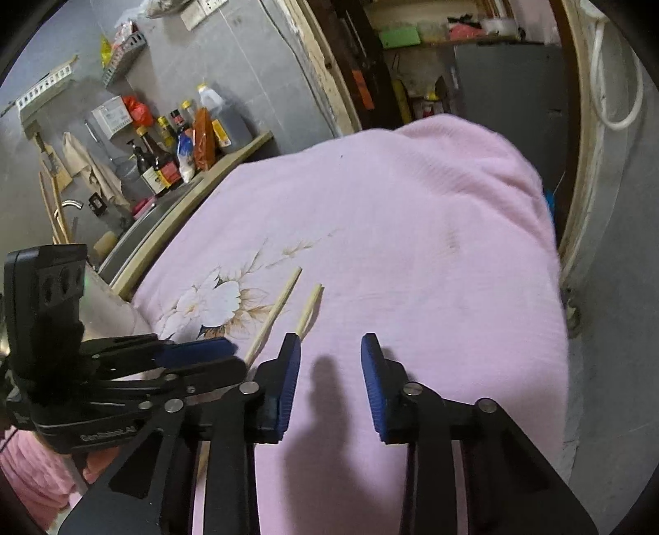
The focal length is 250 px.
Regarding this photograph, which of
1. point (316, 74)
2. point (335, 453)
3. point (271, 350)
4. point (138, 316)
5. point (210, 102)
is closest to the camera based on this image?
point (335, 453)

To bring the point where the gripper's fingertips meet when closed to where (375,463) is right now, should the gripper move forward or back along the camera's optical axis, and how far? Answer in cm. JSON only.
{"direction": "back", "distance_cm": 3.7}

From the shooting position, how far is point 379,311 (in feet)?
0.49

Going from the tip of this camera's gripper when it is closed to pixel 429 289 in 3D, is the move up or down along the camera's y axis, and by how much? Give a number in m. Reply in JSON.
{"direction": "up", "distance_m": 0.028}

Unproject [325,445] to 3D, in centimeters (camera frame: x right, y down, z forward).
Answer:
(-0.1, 8.7, 10.8)

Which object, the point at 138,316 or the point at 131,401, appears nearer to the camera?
the point at 131,401

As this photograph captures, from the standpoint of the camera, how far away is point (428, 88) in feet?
4.37

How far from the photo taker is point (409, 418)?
0.225ft

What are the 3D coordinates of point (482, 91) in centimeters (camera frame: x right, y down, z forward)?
(55.0, -65.0, 59.1)

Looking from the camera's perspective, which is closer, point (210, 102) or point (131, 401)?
point (131, 401)

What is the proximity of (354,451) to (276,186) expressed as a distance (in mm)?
309

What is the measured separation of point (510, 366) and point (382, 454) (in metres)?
0.07

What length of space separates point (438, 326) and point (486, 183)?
126mm

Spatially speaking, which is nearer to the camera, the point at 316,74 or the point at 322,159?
the point at 322,159

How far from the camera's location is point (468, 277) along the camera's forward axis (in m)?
0.13

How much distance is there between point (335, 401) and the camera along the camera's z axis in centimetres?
12.3

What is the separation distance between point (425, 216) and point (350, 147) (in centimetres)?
17.9

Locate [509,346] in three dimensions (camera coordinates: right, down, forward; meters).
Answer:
(0.092, 0.036, 0.099)

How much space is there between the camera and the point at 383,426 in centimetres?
6.8

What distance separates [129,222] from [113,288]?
49.6cm

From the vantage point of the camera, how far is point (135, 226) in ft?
2.28

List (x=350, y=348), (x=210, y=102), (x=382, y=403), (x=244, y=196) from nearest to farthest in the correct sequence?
1. (x=382, y=403)
2. (x=350, y=348)
3. (x=244, y=196)
4. (x=210, y=102)

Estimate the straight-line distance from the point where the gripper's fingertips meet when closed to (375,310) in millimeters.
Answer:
38

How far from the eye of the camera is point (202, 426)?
63 mm

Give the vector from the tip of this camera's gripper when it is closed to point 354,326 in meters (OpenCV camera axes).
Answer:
(0.015, -0.005, 0.021)

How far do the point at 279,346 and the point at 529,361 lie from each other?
15.1 cm

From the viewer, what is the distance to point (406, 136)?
251 millimetres
